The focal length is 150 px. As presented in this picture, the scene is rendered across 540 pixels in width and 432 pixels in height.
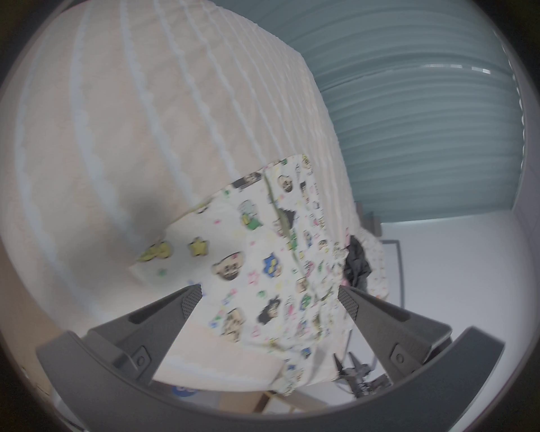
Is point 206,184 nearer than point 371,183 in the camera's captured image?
Yes

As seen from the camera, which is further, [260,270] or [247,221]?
[260,270]

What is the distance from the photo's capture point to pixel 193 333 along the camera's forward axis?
0.421 feet

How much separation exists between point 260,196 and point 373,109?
4.537 ft

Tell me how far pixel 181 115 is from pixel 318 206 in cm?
41.8

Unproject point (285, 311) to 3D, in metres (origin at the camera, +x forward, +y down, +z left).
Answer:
(0.268, 0.199, -0.032)

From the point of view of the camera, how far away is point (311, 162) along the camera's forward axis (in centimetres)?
46.2

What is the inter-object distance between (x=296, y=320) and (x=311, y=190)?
1.161ft

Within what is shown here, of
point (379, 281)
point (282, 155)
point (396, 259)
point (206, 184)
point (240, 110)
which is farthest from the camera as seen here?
point (396, 259)

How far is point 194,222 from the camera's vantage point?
0.482ft

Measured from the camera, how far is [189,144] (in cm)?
15.3

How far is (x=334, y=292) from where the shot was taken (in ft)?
1.637

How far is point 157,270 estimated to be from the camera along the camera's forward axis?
0.112 metres

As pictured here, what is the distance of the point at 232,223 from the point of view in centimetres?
18.5

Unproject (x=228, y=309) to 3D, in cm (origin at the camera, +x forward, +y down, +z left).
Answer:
(16.8, 12.4, 5.5)

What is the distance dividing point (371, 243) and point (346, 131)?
1.095 m

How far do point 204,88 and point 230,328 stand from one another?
0.352 meters

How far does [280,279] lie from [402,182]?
1.701m

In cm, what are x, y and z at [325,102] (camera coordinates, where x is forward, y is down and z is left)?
(102.0, -98.3, -48.5)

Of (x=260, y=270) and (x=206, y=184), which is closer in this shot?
(x=206, y=184)

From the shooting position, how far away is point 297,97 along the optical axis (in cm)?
46.1

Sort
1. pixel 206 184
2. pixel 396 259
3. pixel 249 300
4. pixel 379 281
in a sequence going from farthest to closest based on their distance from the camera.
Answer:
1. pixel 396 259
2. pixel 379 281
3. pixel 249 300
4. pixel 206 184

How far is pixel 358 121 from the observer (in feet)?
3.324
